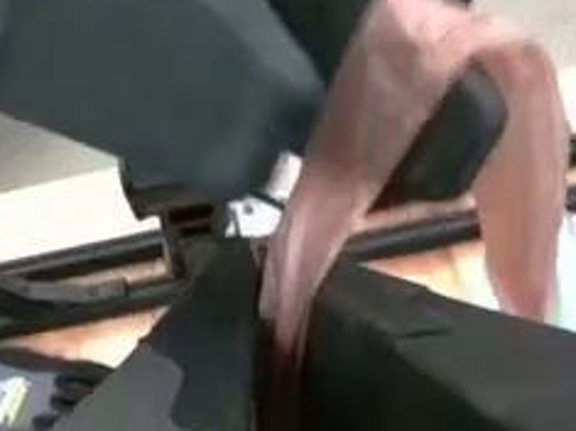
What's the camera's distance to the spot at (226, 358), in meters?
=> around 0.073 meters
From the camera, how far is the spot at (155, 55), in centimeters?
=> around 7.6 centimeters
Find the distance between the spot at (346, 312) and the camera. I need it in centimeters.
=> around 7.5 centimeters
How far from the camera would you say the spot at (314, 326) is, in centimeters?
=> around 8.2 centimeters
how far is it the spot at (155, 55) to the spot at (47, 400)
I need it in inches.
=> around 20.2 inches
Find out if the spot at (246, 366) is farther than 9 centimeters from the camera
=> no
